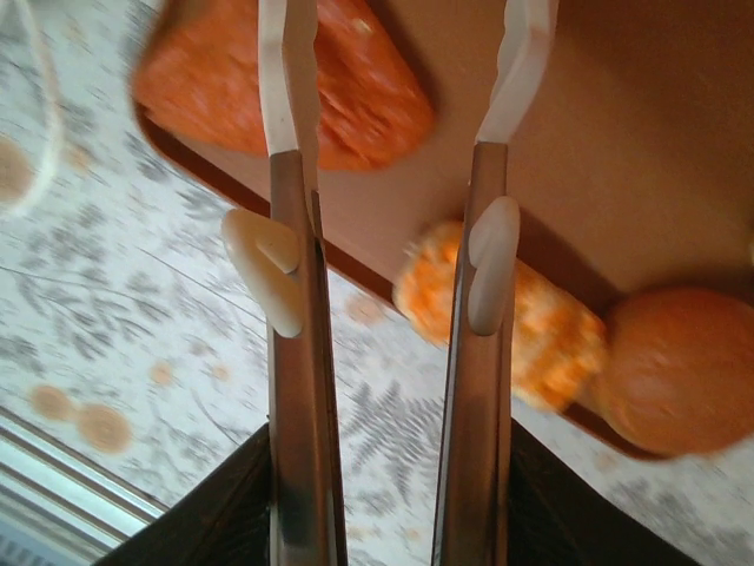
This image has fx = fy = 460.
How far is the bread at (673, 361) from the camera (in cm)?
24.1
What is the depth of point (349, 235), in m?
0.258
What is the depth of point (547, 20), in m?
0.096
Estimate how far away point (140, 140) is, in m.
0.256
